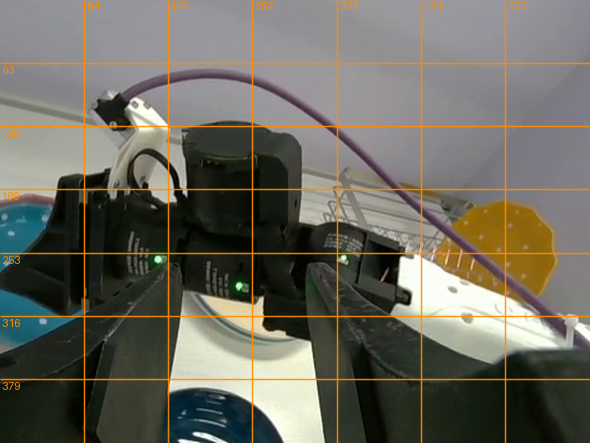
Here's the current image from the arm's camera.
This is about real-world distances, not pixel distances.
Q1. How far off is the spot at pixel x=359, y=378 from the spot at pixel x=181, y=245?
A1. 25.7 centimetres.

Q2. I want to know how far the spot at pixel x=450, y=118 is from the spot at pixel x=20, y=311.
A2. 82.6 centimetres.

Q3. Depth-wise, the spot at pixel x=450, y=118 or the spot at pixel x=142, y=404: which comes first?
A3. The spot at pixel x=142, y=404.

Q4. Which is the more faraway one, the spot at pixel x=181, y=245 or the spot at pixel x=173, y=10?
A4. The spot at pixel x=173, y=10.

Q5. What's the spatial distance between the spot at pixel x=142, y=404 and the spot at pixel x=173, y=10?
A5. 67.0 centimetres.

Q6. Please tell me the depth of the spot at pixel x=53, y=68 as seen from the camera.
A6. 67.5 centimetres.

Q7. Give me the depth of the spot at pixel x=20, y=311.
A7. 41.6 centimetres.

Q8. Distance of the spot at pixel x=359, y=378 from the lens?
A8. 7.3 centimetres.

